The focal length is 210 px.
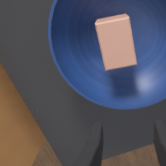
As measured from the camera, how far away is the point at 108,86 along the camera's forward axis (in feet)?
0.878

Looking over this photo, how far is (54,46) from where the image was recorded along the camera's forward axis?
237mm

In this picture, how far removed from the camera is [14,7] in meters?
0.270

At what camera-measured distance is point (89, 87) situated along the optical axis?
25.9cm

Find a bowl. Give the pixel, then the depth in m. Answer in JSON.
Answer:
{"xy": [154, 27], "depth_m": 0.250}

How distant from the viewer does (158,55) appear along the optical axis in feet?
0.847

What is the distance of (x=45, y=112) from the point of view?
0.320 meters

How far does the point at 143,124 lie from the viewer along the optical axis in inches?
12.18

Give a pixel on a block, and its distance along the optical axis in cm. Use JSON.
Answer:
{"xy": [116, 41], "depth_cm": 21.1}

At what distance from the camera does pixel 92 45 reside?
267 millimetres
